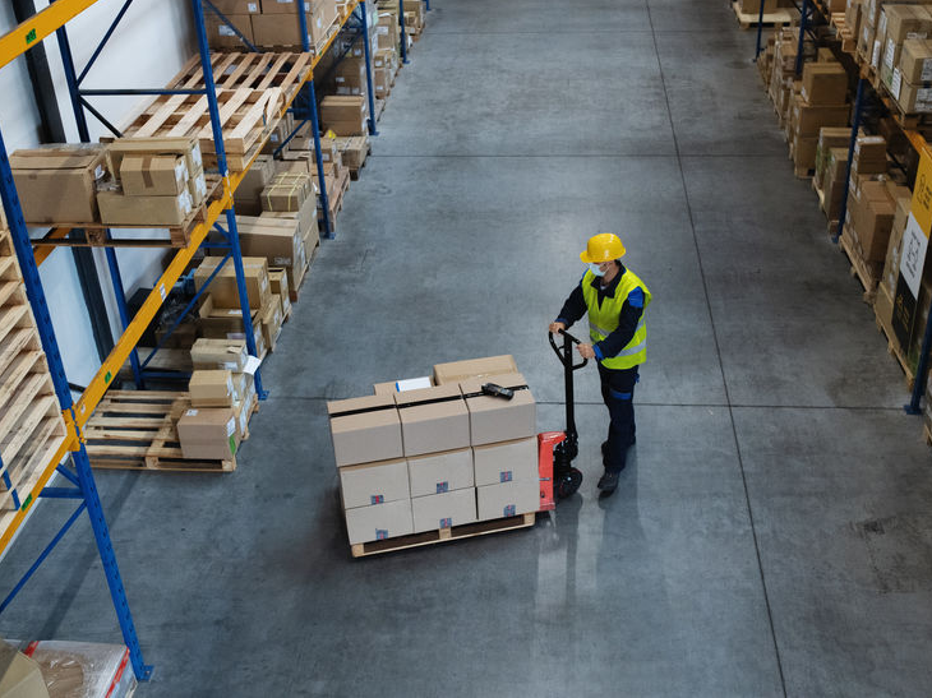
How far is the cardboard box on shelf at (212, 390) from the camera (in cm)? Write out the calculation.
Endpoints: (188, 392), (236, 392)
Real size ≈ 37.6 cm
Size in the image = 236 − 188 = 48 px
Focal length ≈ 980 px
Depth = focal length × real size ÷ size in the image = 980 × 37.6 ÷ 48 = 767.7 cm
